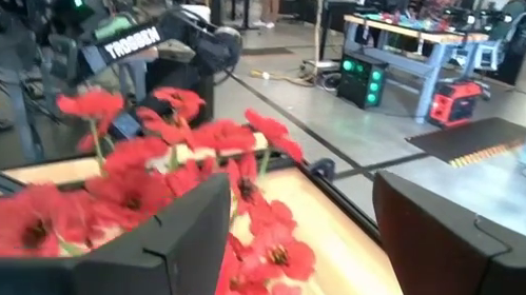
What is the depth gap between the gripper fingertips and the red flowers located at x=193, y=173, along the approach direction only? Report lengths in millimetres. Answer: About 54 millimetres
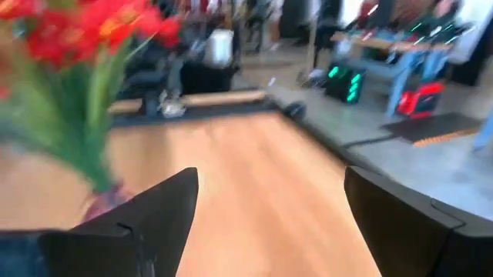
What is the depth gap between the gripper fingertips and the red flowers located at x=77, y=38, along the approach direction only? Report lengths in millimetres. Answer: About 72 millimetres
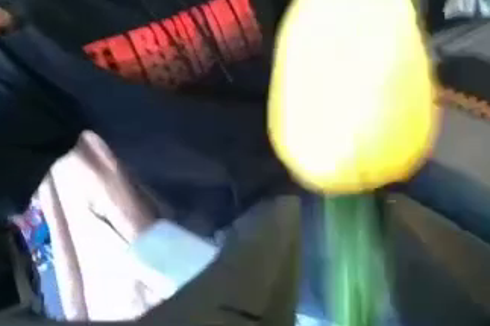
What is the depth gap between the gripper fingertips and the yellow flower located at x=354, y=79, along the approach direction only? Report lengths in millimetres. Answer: About 11 millimetres
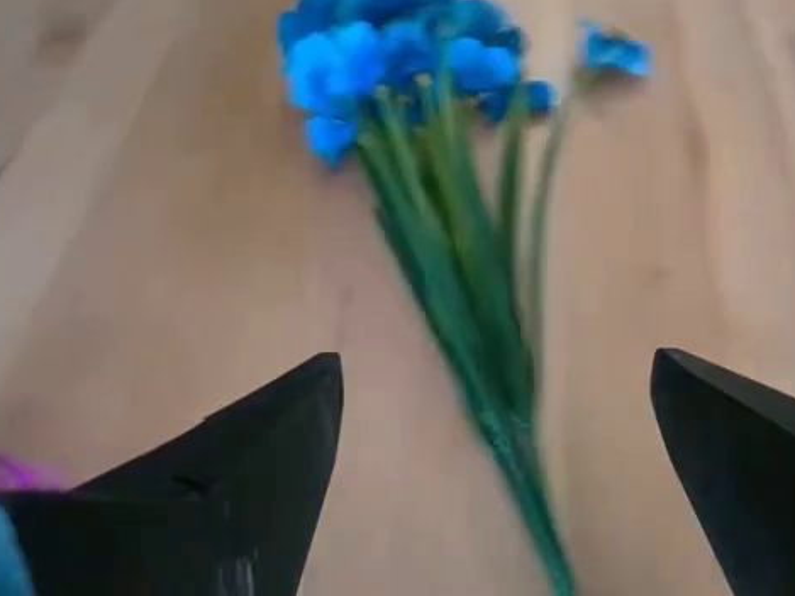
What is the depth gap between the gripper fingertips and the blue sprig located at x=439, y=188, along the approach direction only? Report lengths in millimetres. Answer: About 115 millimetres
